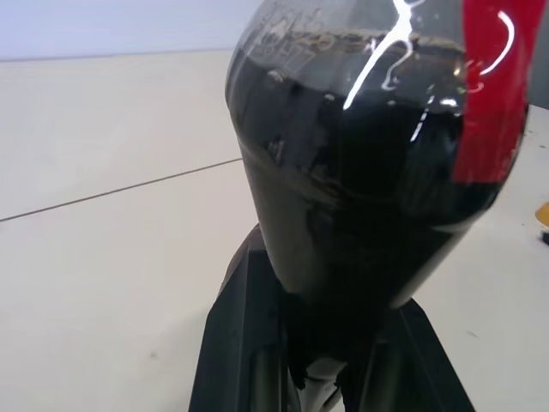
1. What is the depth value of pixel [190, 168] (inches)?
That's 11.6 inches.
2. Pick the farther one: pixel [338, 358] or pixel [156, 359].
Pixel [156, 359], I'd say.
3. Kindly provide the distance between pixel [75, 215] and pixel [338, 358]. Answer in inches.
It comes to 9.0 inches.
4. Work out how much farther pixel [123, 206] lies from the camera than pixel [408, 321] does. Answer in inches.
Pixel [123, 206] is farther by 7.1 inches.
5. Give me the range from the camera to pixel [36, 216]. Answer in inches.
About 9.1 inches from the camera.
